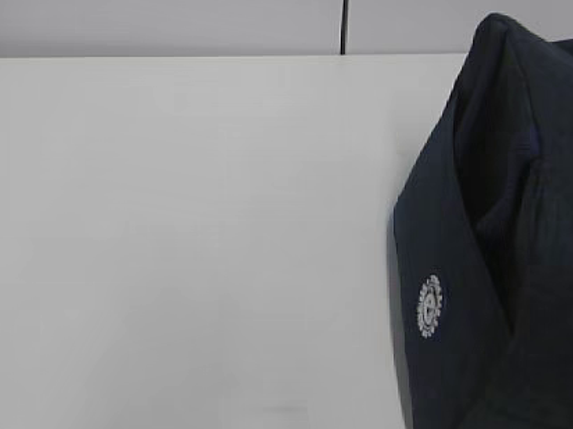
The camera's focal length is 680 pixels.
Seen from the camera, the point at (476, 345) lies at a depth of 34.4 cm.
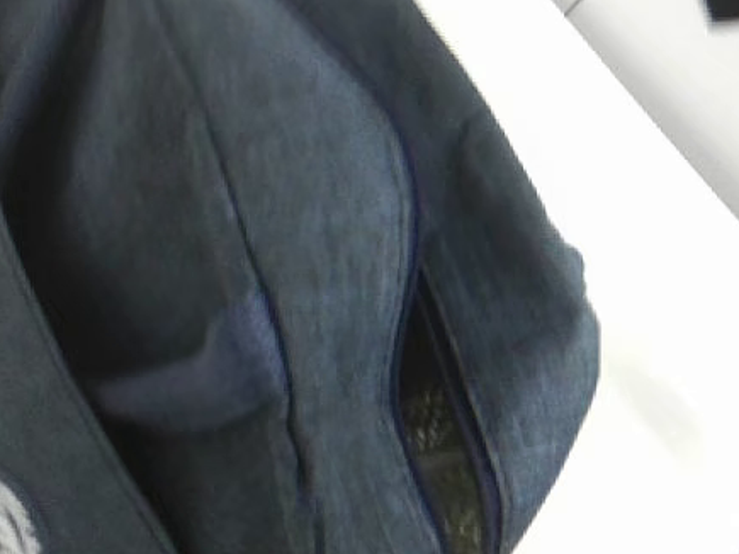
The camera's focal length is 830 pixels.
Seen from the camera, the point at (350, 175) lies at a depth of 20.5 cm.
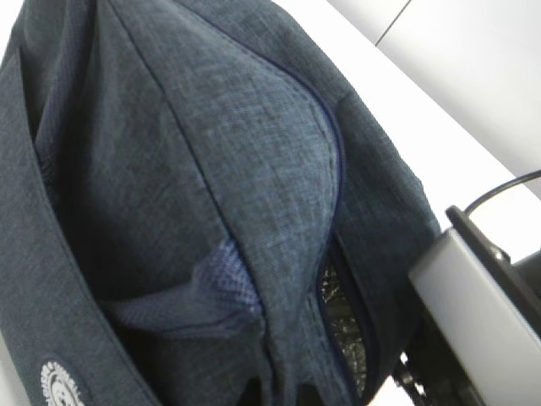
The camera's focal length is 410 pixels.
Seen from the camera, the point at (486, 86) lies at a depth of 61.4 cm.
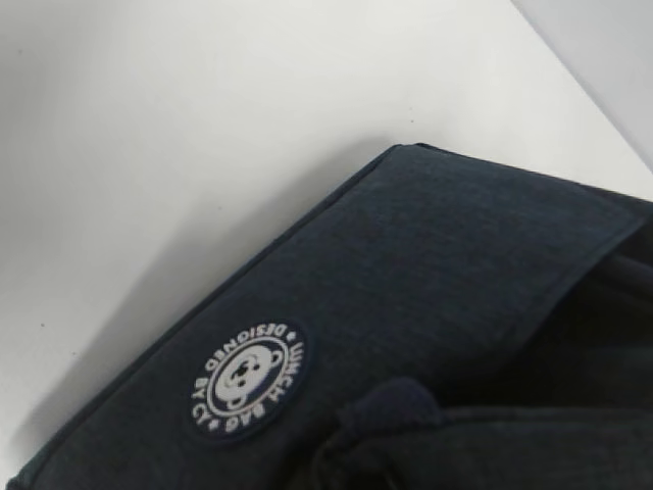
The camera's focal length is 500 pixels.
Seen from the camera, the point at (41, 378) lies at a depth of 23.3 cm.
